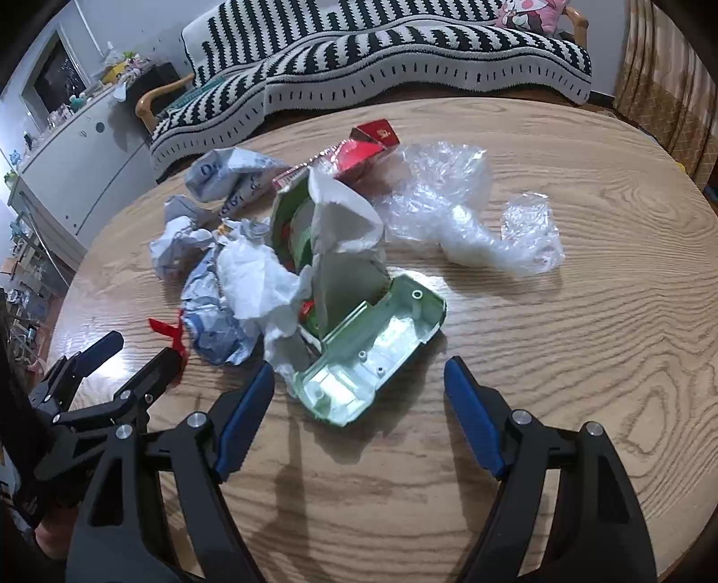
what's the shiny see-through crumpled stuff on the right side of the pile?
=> clear plastic wrap
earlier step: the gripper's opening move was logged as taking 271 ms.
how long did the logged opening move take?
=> 271 ms
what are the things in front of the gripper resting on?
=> they're on a round table with a wood-grain top.
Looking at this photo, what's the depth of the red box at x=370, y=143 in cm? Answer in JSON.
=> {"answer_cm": 16}
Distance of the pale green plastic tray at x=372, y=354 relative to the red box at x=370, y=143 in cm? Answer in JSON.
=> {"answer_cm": 13}
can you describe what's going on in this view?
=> a pile of crumpled paper, clear plastic wrap and bits of packaging sits together, with a pale green plastic piece at the front. black gripper fingers with blue pads reach in from the bottom, and nothing is held between the front pair. a couch with a patterned cover is in the background.
